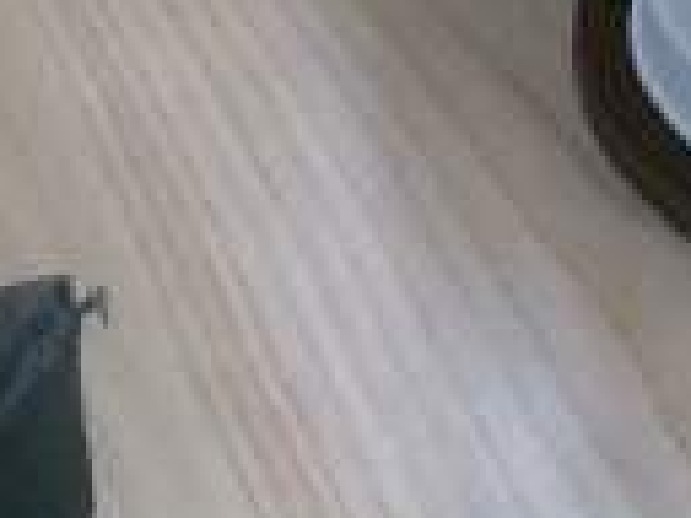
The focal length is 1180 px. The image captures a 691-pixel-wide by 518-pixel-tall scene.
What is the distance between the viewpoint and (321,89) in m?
0.232

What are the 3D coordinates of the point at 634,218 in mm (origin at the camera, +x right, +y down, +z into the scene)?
(52, -7, 209)

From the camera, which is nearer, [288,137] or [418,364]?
[418,364]

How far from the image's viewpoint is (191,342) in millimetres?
205

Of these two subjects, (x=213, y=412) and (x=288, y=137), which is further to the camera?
(x=288, y=137)

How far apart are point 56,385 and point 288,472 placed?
107mm

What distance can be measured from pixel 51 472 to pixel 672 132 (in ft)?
0.475

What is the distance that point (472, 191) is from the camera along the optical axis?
21.6cm

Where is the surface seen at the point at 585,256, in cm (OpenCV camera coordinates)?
(4.3, 0.0, 20.6)

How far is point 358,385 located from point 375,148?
5.0 cm

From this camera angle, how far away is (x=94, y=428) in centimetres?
19.9

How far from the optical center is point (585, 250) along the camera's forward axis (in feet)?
0.677

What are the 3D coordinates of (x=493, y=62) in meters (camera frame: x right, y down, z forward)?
(0.030, -0.039, 0.231)

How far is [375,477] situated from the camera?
18.9 centimetres

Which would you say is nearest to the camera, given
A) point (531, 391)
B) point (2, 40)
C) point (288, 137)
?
point (531, 391)

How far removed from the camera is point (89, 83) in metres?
0.240

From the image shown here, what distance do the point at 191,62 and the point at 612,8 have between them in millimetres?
84

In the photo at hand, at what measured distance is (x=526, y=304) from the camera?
0.202m

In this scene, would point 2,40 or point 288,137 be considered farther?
point 2,40

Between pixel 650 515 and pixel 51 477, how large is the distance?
0.118 meters

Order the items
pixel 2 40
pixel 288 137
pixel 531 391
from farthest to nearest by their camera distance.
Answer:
pixel 2 40 → pixel 288 137 → pixel 531 391

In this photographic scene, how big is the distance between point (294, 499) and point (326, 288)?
39mm

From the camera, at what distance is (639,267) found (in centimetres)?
20.3
